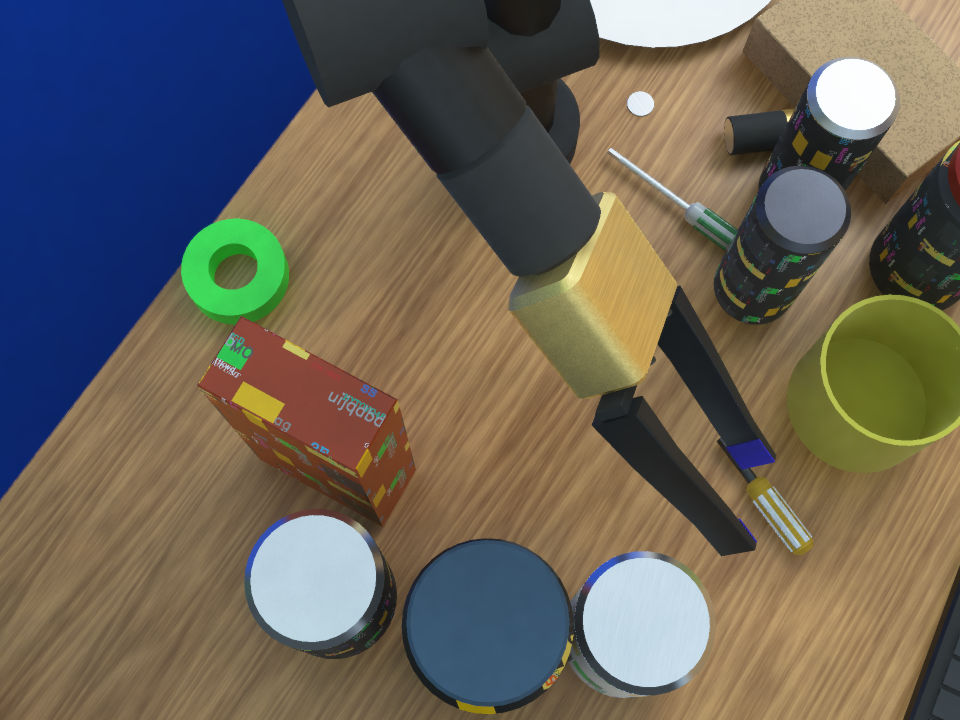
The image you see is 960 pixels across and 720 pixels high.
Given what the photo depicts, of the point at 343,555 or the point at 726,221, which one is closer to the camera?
the point at 343,555

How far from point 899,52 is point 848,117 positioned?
14.8 cm

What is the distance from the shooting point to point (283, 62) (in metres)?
1.545

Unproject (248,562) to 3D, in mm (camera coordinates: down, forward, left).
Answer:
(107, 638, 123)

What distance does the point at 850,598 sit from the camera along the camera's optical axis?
2.423ft

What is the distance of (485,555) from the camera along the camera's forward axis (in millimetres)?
603

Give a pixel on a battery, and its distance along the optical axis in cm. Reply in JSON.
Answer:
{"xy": [755, 131], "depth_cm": 80.0}

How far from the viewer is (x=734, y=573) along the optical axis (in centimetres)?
74.3

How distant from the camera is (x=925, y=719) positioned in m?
0.705

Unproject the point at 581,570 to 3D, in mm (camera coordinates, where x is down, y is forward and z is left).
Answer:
(130, 743, -63)

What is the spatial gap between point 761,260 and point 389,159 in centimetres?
27.0

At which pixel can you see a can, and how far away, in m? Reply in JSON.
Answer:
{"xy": [781, 243], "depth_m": 0.664}

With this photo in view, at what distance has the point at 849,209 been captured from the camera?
66.9 centimetres

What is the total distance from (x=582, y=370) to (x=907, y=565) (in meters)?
0.323

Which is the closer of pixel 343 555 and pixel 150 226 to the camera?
pixel 343 555

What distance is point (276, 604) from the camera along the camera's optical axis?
629 millimetres

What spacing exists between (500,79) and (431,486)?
0.329 meters

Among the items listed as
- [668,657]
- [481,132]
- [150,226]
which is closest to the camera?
[481,132]

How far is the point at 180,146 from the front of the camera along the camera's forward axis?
142.5 centimetres
